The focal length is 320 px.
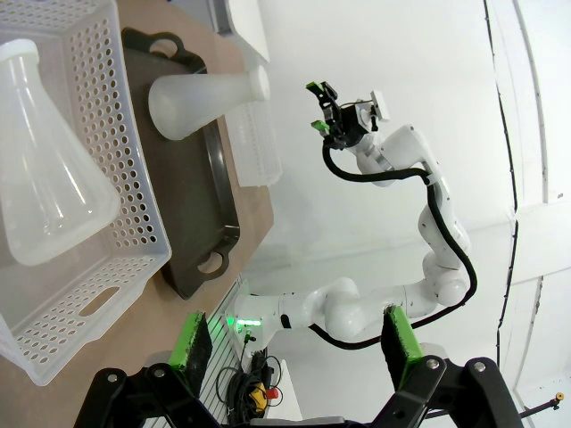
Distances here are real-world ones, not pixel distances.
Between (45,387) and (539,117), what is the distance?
2.17 m

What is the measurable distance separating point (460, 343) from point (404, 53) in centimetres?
189.5

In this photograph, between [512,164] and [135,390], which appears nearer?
[135,390]

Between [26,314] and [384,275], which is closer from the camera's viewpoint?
[26,314]

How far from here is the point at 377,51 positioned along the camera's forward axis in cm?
147.1

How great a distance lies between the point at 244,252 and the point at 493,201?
60.59 inches

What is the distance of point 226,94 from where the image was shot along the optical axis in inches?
16.44

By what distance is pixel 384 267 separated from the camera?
1.89 meters

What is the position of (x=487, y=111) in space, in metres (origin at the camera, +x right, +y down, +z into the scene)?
(1.090, -0.579, 1.442)

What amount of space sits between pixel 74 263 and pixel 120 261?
5.3 cm

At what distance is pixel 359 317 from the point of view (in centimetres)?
89.8

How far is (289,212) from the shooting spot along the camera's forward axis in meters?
1.89

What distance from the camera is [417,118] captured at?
155.0 cm

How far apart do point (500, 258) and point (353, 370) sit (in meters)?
1.24

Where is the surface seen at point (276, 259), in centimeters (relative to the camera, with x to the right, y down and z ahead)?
(-5.8, 25.4, 201.0)

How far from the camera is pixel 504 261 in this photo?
1673 millimetres

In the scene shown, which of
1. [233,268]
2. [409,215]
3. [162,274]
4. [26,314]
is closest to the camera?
[26,314]

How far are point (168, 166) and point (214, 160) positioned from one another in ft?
0.55

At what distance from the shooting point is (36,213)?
0.575 feet

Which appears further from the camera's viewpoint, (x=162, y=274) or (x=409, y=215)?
(x=409, y=215)

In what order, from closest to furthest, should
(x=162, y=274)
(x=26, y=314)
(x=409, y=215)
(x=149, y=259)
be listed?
(x=26, y=314) → (x=149, y=259) → (x=162, y=274) → (x=409, y=215)

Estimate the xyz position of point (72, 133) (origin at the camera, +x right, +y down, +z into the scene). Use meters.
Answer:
(-0.168, -0.067, 0.211)

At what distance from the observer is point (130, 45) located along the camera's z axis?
384mm
